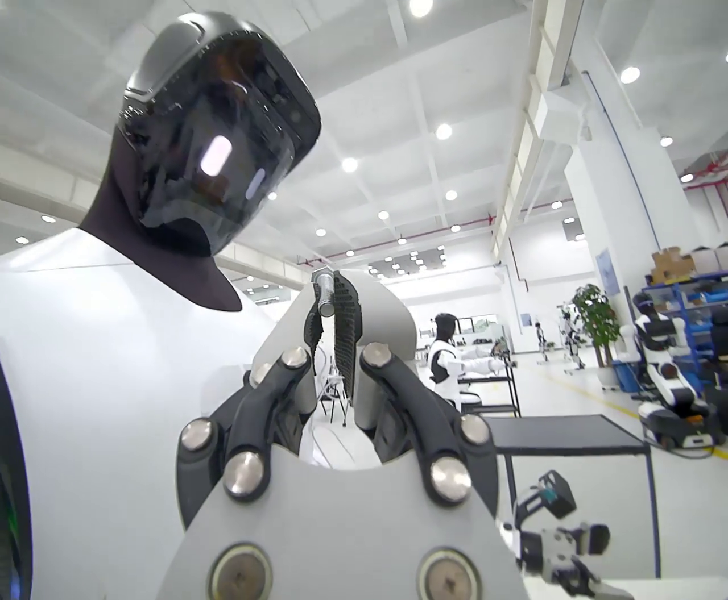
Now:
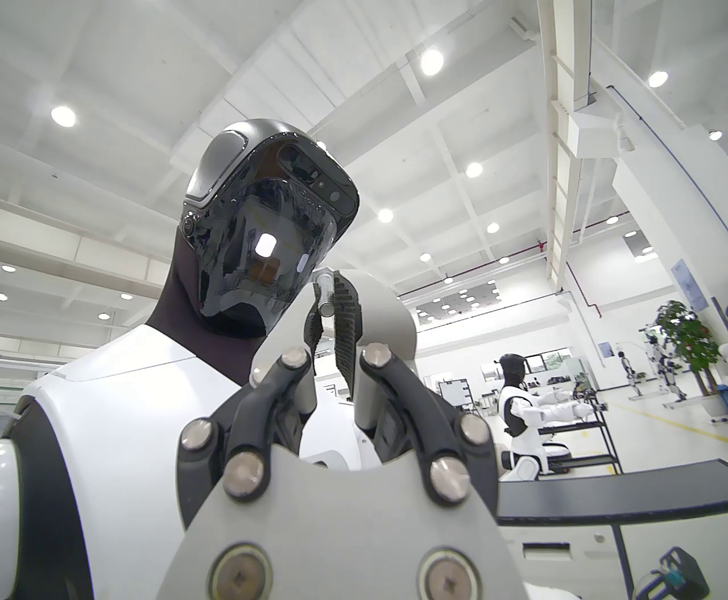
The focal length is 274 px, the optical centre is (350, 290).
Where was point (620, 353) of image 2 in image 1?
[537, 324]
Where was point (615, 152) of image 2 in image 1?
[574, 139]
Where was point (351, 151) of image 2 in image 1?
[321, 84]
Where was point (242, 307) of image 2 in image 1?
[187, 223]
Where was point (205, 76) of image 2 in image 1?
out of view
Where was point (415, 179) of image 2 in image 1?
[384, 130]
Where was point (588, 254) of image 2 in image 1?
[529, 233]
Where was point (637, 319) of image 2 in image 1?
[557, 296]
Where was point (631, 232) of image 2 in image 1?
[570, 218]
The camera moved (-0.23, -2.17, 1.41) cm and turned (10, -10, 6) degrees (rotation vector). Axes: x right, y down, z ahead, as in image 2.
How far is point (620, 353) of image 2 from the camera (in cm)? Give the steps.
Match in image 1: (537, 324)
Lens distortion: too large to triangulate
Depth by eye ≈ 508.6 cm
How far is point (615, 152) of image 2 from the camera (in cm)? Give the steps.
Match in image 1: (574, 139)
Lens distortion: too large to triangulate
Depth by eye ≈ 319.9 cm
